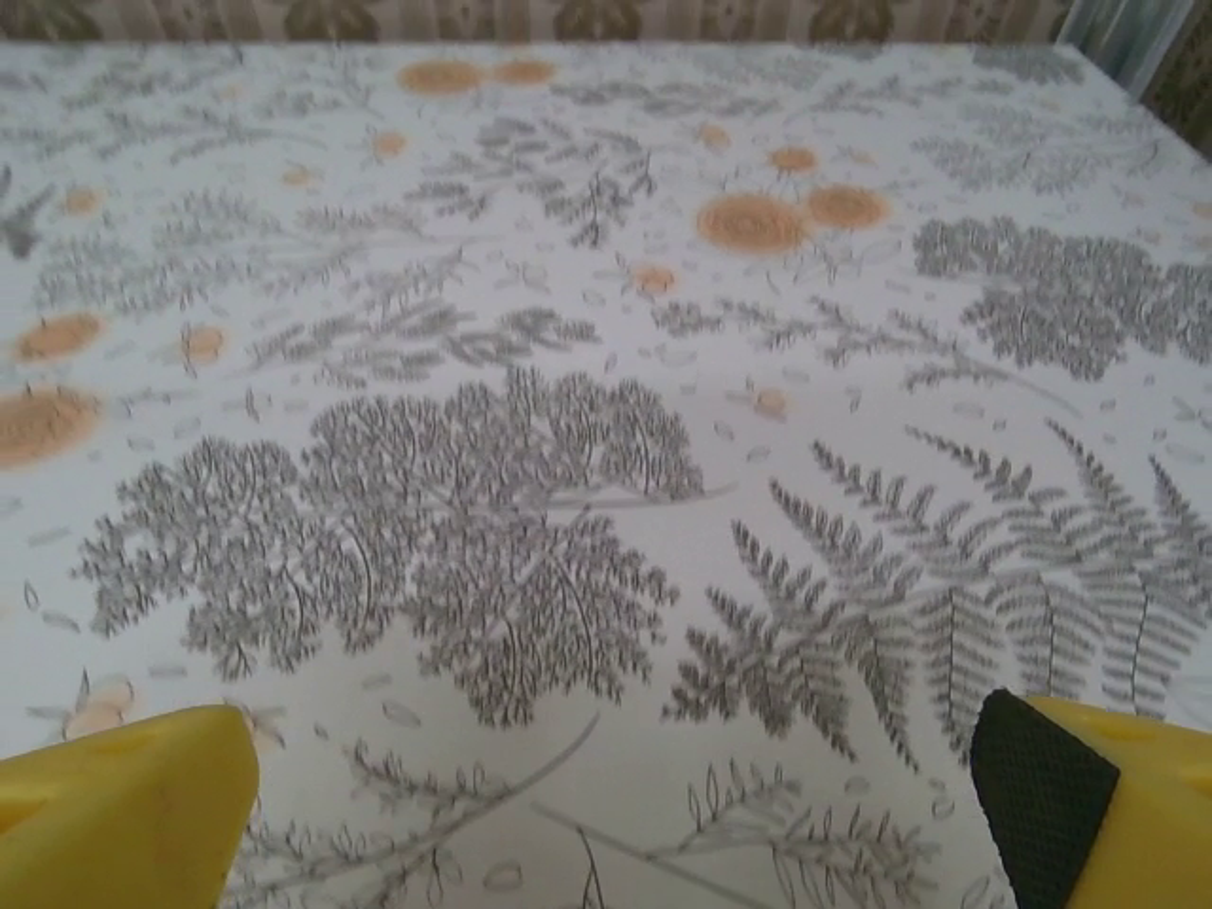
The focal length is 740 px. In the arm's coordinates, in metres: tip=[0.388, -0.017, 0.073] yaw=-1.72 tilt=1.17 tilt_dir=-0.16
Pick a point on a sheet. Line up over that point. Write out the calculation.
Sheet: pixel (608, 436)
Where the gripper would land: (612, 859)
Gap right in the image ≈ 0.000 m
Gap up in the image ≈ 0.107 m
Image right, in the arm's axes = (cos(yaw), sin(yaw)) = (cos(-1.72), sin(-1.72)) = (-0.149, -0.989)
Image up, in the arm's axes = (-sin(yaw), cos(yaw)) = (0.989, -0.149)
Move = gap right * image right + gap up * image up = 0.000 * (-0.149, -0.989) + 0.107 * (0.989, -0.149) = (0.106, -0.016) m
New position = tip + move = (0.388, -0.017) + (0.106, -0.016) = (0.494, -0.033) m
Distance to move = sqrt(0.106^2 + (-0.016)^2) = 0.107 m
Already lined up (within 0.02 m)? 0.107 >= 0.02, so no
